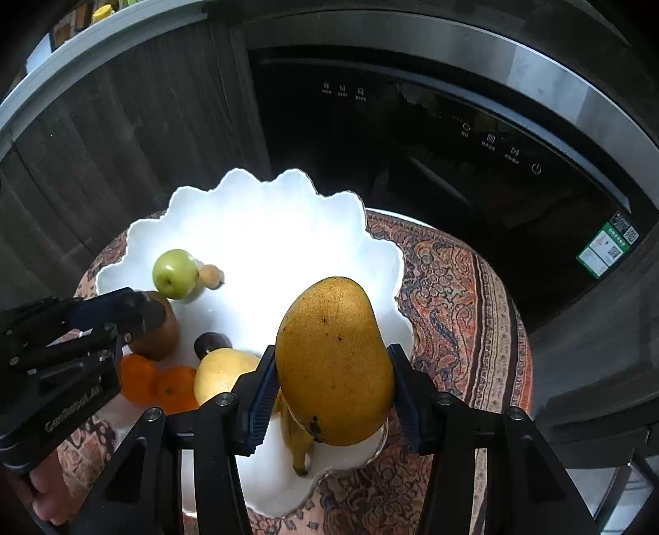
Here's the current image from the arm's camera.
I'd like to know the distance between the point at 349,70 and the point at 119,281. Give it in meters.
0.344 m
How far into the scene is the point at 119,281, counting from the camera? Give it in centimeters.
18.5 cm
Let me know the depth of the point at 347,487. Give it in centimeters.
14.6 cm
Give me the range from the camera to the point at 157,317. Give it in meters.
0.129 m
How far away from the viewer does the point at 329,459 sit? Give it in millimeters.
120 mm
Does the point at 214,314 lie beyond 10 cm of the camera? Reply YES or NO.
YES
